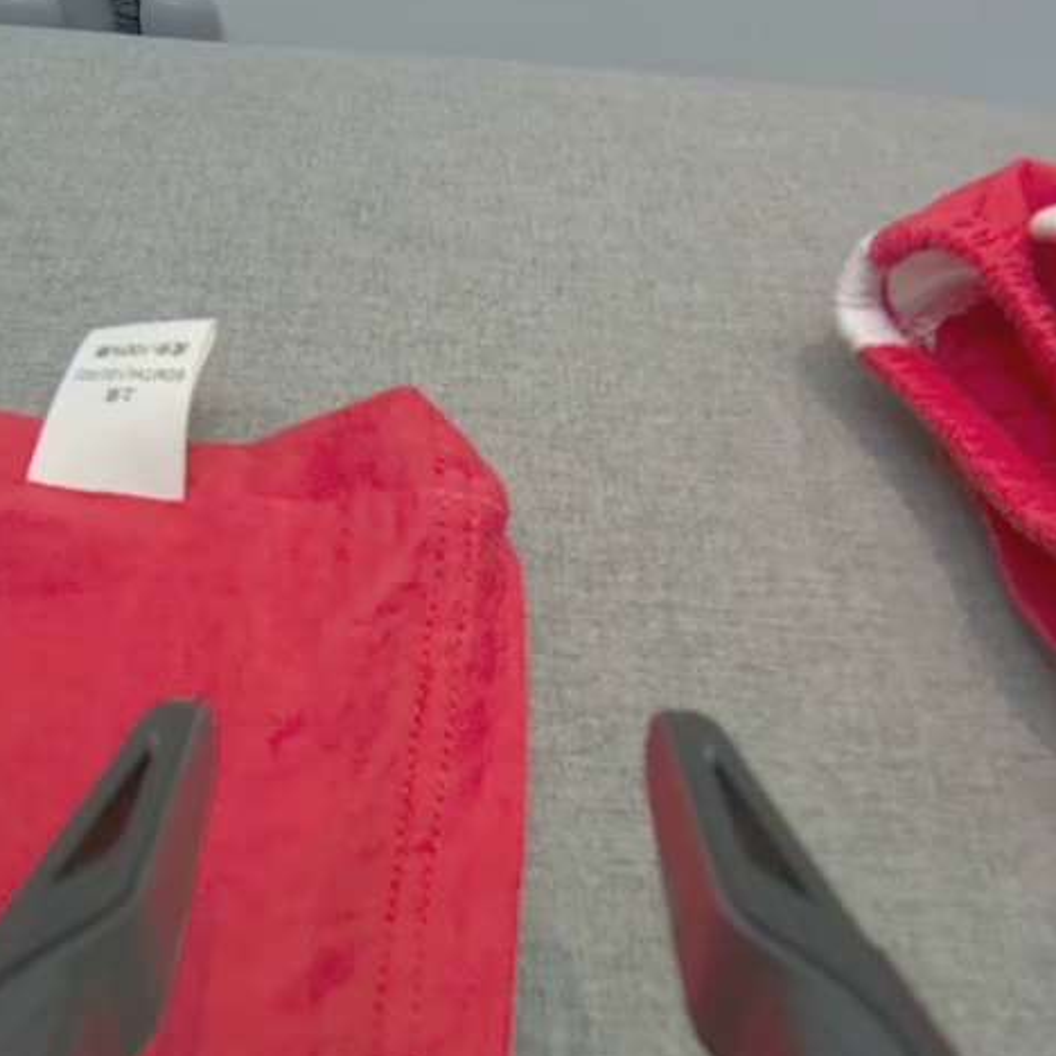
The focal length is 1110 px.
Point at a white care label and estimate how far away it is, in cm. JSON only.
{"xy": [109, 450], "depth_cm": 17.2}
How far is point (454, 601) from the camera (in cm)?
16.2
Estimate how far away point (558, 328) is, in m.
0.215
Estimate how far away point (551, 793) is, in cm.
15.7
